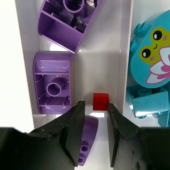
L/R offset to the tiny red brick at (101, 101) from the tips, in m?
That's 0.007 m right.
